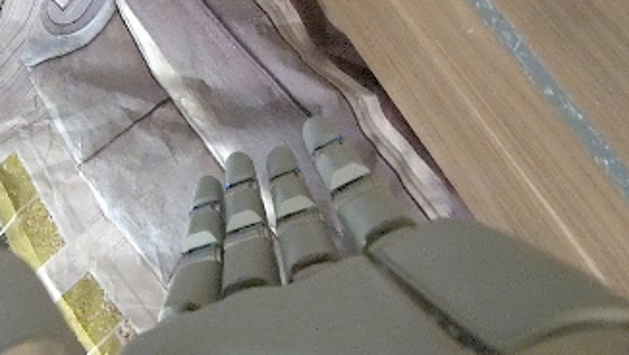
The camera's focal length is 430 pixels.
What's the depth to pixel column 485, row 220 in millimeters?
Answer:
516
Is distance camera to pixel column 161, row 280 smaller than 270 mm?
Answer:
nope
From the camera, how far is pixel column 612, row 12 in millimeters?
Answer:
220
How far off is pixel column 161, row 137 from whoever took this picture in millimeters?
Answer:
524
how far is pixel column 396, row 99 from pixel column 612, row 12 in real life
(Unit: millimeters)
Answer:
323
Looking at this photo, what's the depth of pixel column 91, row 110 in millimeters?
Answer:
540
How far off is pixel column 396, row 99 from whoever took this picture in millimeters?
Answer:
540
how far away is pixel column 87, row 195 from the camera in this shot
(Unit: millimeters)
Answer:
497
